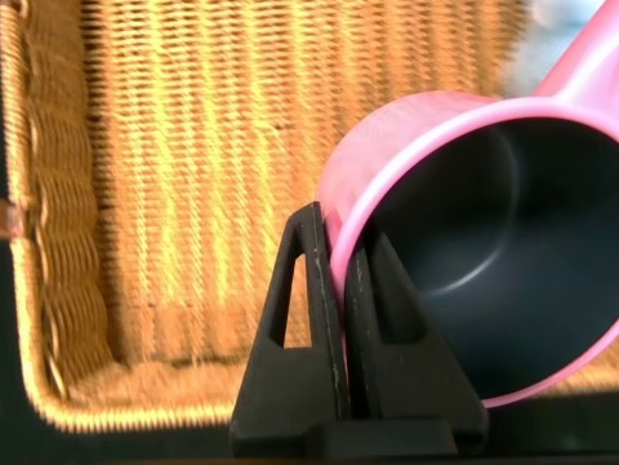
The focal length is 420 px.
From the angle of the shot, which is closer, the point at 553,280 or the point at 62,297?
the point at 553,280

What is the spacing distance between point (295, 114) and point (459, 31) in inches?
4.40

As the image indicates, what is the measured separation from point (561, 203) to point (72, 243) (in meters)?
0.22

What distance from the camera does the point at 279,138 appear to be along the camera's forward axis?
0.816 ft

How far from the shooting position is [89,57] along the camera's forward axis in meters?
0.24

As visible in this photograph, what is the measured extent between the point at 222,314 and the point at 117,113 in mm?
136

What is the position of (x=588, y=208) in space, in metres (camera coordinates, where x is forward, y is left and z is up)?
(0.106, -0.070, 0.006)

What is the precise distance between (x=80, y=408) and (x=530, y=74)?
0.810 ft

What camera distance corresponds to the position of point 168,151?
24.7 centimetres

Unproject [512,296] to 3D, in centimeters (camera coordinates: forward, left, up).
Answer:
(12.0, -5.7, -1.8)

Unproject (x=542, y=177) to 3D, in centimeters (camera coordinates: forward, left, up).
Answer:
(11.7, -6.4, 1.5)

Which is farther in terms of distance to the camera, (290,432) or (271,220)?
(271,220)

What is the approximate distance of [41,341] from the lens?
0.19 meters

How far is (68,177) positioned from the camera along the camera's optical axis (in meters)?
0.22

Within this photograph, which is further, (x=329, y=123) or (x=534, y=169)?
(x=329, y=123)

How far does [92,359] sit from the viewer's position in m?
0.22

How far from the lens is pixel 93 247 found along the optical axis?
23.5 centimetres

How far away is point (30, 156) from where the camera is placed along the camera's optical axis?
0.19m

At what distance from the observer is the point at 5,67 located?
0.604 feet

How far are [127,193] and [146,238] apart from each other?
0.03 m

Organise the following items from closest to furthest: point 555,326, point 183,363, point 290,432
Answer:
point 290,432 → point 555,326 → point 183,363

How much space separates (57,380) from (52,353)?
1.3cm

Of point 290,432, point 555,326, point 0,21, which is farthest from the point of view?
point 0,21
